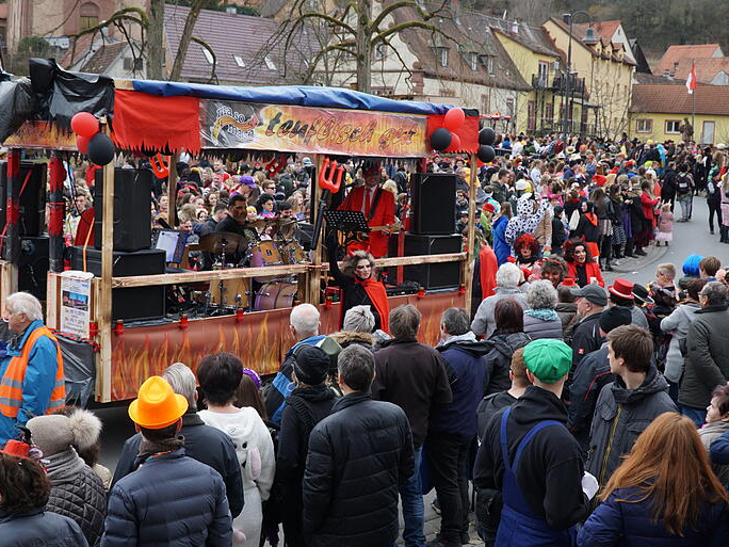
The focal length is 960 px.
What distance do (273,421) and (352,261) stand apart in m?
3.80

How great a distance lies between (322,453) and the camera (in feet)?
16.4

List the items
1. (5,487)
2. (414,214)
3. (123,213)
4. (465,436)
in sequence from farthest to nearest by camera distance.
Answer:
(414,214) > (123,213) > (465,436) > (5,487)

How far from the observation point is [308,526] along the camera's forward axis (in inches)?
203

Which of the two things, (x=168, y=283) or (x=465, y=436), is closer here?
(x=465, y=436)

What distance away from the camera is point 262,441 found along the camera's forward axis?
530cm

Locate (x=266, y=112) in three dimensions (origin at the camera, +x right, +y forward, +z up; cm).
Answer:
(-96, 944, 158)

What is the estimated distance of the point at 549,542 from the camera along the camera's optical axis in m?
4.58

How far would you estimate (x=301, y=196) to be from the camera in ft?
55.3

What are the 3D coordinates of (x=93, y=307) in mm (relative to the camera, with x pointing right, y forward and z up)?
(-2374, 8411, -298)

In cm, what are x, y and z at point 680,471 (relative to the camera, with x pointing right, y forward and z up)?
(131, 400, -82)

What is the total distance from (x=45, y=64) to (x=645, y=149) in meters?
31.4

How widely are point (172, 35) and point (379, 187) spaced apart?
47544mm

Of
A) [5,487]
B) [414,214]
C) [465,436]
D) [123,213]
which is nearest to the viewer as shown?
[5,487]

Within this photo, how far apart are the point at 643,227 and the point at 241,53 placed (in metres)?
38.2

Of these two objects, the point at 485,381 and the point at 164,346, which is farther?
the point at 164,346

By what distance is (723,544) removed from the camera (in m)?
4.06

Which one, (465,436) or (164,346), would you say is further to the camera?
(164,346)

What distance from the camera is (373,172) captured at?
1177 centimetres

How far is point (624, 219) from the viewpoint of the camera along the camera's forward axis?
21460 mm

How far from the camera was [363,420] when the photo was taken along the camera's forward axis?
16.8 feet

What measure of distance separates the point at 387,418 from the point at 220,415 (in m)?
0.90

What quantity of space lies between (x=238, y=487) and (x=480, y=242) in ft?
30.3
